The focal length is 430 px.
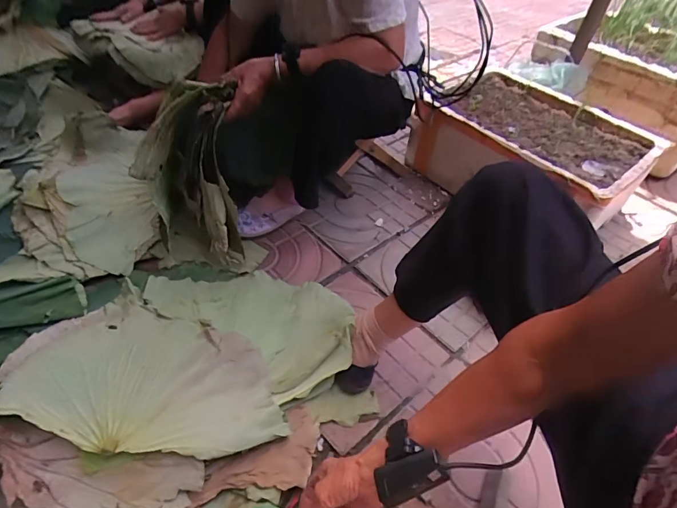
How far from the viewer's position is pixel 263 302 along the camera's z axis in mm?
794

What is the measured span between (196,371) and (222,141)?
0.44 meters

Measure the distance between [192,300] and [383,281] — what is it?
1.359 ft

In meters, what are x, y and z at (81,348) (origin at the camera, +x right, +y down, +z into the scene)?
(-0.407, 0.149, 0.672)

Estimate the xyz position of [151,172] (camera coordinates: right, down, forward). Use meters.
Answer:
(-0.338, -0.148, 0.770)

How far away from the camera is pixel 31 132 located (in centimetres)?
110.5

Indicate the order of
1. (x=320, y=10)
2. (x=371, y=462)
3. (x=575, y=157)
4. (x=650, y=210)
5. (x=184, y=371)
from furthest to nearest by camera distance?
(x=650, y=210), (x=575, y=157), (x=320, y=10), (x=184, y=371), (x=371, y=462)

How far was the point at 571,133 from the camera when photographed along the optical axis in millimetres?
1085

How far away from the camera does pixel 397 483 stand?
0.41m

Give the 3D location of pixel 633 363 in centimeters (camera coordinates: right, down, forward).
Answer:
(23.0, 8.6, 33.2)

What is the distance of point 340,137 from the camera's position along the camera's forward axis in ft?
3.03

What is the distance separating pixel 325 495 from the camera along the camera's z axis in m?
0.47

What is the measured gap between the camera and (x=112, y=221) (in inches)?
36.44

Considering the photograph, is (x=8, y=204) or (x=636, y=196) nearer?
(x=8, y=204)

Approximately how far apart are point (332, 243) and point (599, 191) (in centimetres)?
59.1

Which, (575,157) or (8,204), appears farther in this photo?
(575,157)

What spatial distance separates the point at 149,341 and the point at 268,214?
404mm

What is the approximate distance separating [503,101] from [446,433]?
100.5 cm

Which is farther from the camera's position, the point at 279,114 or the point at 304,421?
the point at 279,114

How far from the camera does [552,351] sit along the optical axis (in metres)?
0.36

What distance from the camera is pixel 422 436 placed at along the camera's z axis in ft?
1.42

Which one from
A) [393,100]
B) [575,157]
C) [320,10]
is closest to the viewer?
[320,10]

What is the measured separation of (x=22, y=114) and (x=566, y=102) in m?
1.48
